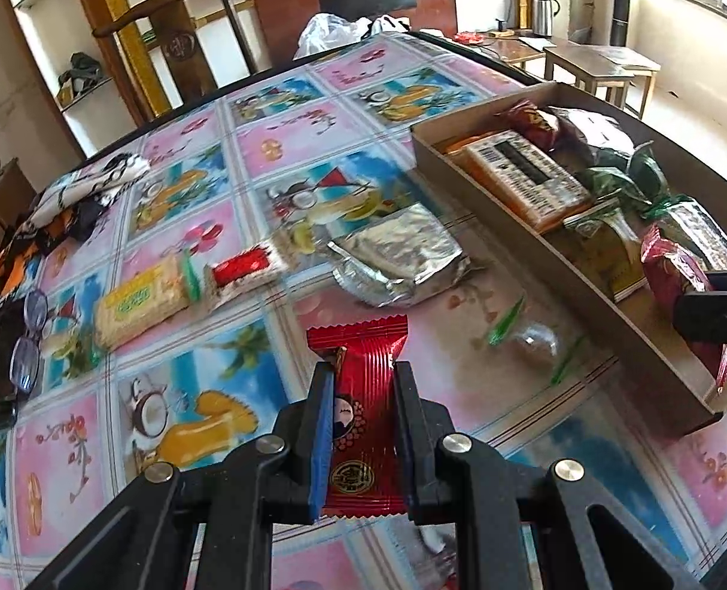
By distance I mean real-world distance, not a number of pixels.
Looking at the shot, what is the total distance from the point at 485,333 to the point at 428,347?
3.5 cm

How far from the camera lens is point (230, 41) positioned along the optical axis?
1241mm

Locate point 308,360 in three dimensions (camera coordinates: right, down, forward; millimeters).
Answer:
(-33, 39, 216)

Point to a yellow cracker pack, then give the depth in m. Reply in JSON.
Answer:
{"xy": [142, 300], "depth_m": 0.241}

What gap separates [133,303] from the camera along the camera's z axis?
0.241 m

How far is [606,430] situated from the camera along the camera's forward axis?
159 mm

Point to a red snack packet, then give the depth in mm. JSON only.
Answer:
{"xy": [359, 347], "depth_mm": 121}

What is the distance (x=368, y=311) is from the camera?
0.754ft

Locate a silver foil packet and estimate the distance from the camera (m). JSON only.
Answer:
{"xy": [401, 257], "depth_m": 0.220}

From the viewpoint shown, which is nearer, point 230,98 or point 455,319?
point 455,319

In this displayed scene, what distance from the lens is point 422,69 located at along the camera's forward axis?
439 millimetres

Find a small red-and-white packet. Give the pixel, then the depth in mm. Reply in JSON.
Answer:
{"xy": [246, 269], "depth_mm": 245}

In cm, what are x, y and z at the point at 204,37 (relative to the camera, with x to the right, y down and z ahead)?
(-67.9, -108.6, 117.4)

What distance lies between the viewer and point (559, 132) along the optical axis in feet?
0.905

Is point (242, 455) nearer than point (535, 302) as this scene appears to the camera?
Yes

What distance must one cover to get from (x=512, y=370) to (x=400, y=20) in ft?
6.167

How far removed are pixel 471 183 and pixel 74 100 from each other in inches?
59.03

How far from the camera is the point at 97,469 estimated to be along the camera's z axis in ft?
0.609

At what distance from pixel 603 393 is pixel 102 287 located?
41.2 centimetres

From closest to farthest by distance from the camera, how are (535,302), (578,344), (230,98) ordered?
(578,344)
(535,302)
(230,98)

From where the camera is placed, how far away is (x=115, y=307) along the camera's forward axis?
24.3 centimetres
